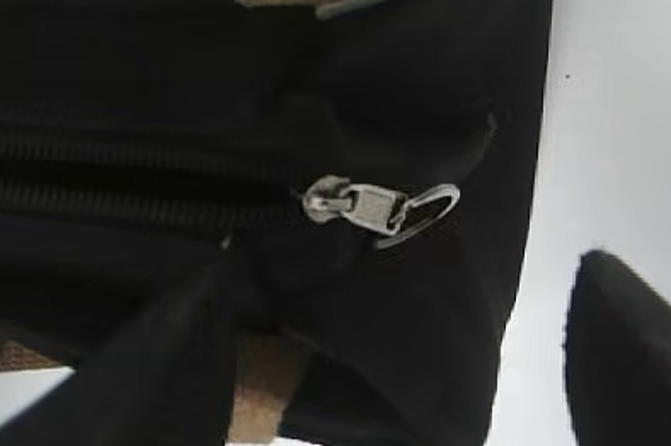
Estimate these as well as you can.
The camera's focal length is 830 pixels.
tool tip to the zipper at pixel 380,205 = 4.2 centimeters
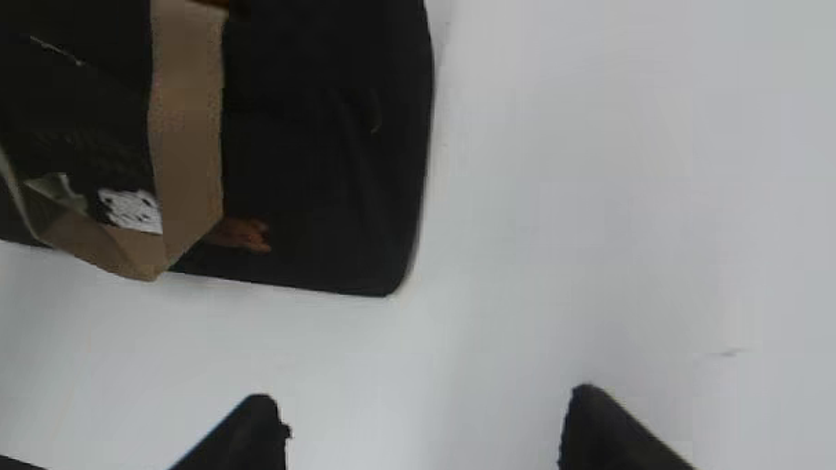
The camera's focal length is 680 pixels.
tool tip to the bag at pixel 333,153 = 18.4 centimeters
